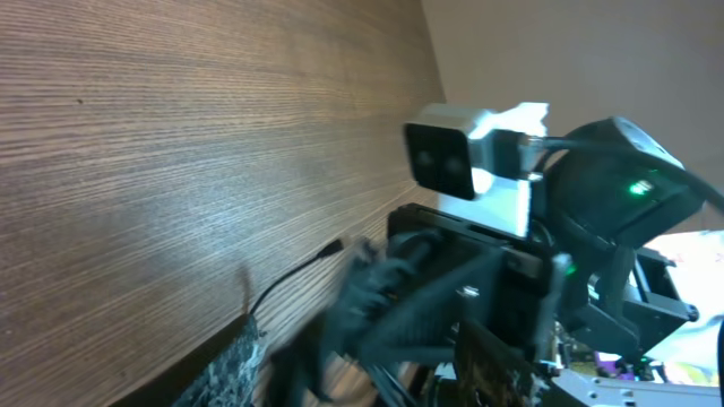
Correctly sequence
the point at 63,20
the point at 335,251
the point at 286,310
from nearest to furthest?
the point at 63,20
the point at 286,310
the point at 335,251

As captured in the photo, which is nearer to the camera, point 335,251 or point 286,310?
point 286,310

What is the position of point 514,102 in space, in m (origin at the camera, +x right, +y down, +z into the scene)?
(0.334, -0.226, 0.806)

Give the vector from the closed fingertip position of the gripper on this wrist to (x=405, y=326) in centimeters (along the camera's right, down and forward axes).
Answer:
(2.0, 2.0, 6.6)

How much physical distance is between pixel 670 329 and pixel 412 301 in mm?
204

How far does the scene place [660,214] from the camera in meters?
0.202

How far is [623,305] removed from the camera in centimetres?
23.8

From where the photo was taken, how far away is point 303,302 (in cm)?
32.3

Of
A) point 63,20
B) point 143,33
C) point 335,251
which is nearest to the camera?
point 63,20

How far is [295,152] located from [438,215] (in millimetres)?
182

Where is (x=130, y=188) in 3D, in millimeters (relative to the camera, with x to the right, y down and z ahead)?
(-136, -10, 214)

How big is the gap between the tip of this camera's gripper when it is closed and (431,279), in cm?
8.0

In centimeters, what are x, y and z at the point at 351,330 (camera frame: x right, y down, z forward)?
(-0.5, 5.4, 15.8)

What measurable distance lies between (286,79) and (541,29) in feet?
2.085

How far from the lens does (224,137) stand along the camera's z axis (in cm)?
28.0

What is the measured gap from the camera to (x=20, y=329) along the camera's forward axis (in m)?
0.162

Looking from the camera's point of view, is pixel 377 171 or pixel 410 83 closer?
pixel 377 171

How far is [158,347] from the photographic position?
0.693 ft

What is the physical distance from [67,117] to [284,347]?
21.4 centimetres

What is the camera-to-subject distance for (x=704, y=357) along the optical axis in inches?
10.05

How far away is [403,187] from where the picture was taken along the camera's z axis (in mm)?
554

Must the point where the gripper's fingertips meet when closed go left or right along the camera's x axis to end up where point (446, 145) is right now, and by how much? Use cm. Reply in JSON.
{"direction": "right", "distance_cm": 4.2}

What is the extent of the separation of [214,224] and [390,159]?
12.64 inches

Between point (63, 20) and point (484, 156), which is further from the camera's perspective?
point (63, 20)

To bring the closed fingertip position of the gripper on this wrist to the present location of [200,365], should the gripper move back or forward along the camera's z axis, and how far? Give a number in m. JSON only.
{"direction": "back", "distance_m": 0.031}

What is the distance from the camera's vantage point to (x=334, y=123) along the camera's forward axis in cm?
41.9

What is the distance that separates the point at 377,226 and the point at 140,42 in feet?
1.014
